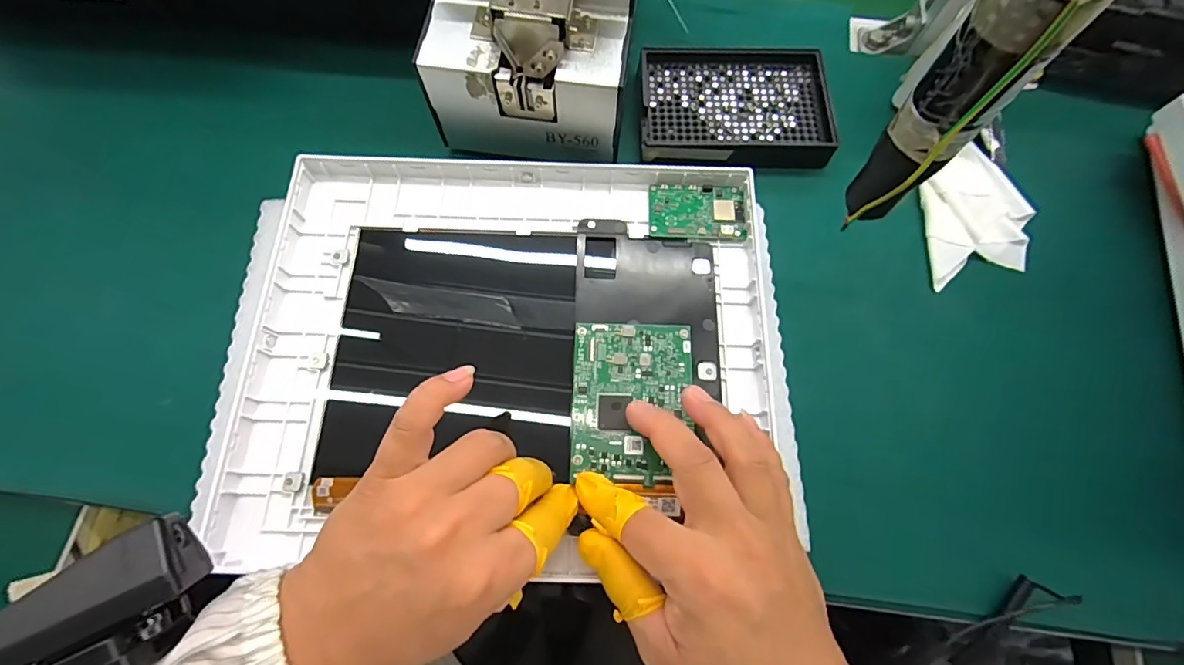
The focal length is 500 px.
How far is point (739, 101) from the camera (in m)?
0.361
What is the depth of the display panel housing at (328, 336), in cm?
30.3
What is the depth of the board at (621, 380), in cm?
28.8
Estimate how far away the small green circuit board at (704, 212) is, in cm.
33.4
